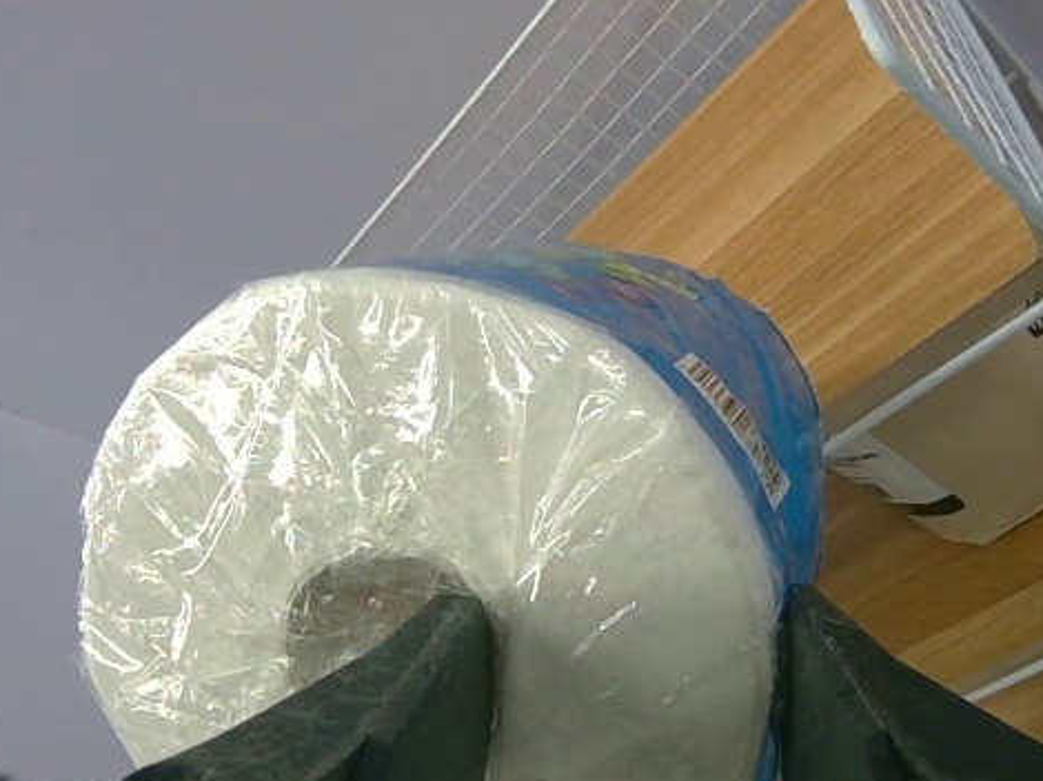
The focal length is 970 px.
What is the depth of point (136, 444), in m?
0.136
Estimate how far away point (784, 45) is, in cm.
34.7
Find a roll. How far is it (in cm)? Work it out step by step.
Location: (413, 431)
Edges: (176, 346), (764, 760)
Size in the image = √((764 − 176)² + (760 − 346)²) = 719 px
Real size ≈ 9.7 cm
Distance from the camera = focal length × real size / size in the image = 970 × 9.7 / 719 = 13.1 cm
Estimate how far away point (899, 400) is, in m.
0.243
